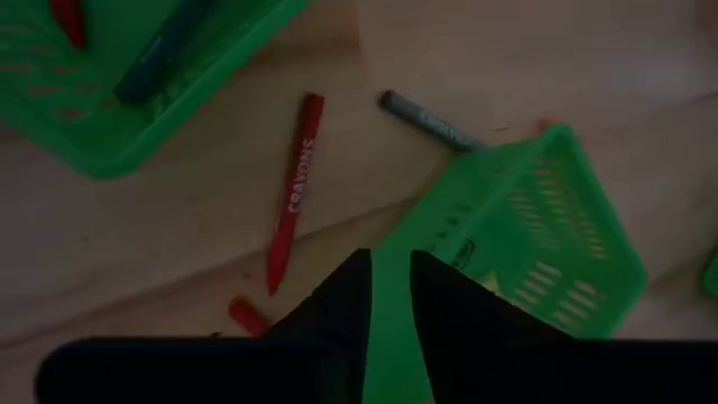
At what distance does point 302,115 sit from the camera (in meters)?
0.16

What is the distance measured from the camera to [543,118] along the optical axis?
0.21 meters

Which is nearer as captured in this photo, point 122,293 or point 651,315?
point 122,293

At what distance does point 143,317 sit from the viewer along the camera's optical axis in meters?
0.15

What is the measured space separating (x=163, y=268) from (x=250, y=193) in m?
0.05

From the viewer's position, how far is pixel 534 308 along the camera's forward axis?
8.06 inches

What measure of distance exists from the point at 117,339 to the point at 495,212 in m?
0.20

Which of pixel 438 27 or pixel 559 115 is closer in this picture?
pixel 438 27

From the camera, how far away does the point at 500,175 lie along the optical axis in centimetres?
13.6

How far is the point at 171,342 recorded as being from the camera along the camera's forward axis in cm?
3.4

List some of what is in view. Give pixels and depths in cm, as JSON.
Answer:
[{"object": "grey stick", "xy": [432, 121], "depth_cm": 17.7}, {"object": "red crayon", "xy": [294, 184], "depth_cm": 15.8}]

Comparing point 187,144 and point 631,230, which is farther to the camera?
point 631,230

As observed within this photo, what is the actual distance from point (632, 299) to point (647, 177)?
0.417ft

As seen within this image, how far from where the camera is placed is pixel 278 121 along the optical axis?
0.503ft

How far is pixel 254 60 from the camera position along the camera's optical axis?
0.14 meters

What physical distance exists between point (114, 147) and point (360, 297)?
0.07m

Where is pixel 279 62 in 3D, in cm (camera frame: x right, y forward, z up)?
(-3.3, 14.8, 5.9)

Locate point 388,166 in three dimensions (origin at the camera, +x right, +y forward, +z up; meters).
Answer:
(0.013, 0.178, 0.019)
